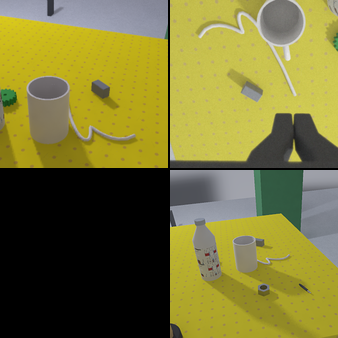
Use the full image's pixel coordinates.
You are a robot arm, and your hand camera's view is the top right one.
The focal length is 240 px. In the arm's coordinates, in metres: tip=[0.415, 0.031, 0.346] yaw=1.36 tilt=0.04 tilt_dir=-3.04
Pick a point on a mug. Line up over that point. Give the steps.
Mug: at (281, 23)
Where the gripper would land: (283, 22)
Offset right in the image ≈ -0.004 m
Offset up in the image ≈ -0.003 m
Image right, in the arm's axes = (cos(yaw), sin(yaw)) = (cos(1.36), sin(1.36)) = (0.209, 0.978)
Image up, in the arm's axes = (-sin(yaw), cos(yaw)) = (-0.978, 0.209)
Move = offset right × image right + offset up × image up = -0.004 × (0.209, 0.978) + (-0.003) × (-0.978, 0.209) = (0.002, -0.005) m
New position = tip + move = (0.415, 0.031) + (0.002, -0.005) = (0.417, 0.026) m
Distance to move = √(0.002² + (-0.005)²) = 0.005 m
Already lined up (within 0.02 m)? 0.005 < 0.02, so yes
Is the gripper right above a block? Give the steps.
Block: at (252, 91)
Where the gripper would land: (283, 22)
Offset right in the image ≈ -0.061 m
Offset up in the image ≈ -0.140 m
Image right, in the arm's axes = (cos(yaw), sin(yaw)) = (cos(1.36), sin(1.36)) = (0.209, 0.978)
Image up, in the arm's axes = (-sin(yaw), cos(yaw)) = (-0.978, 0.209)
Move = offset right × image right + offset up × image up = -0.061 × (0.209, 0.978) + (-0.140) × (-0.978, 0.209) = (0.124, -0.089) m
New position = tip + move = (0.415, 0.031) + (0.124, -0.089) = (0.539, -0.058) m
Distance to move = √(0.124² + (-0.089)²) = 0.153 m
Lined up (within 0.02 m)? 0.153 ≥ 0.02, so no
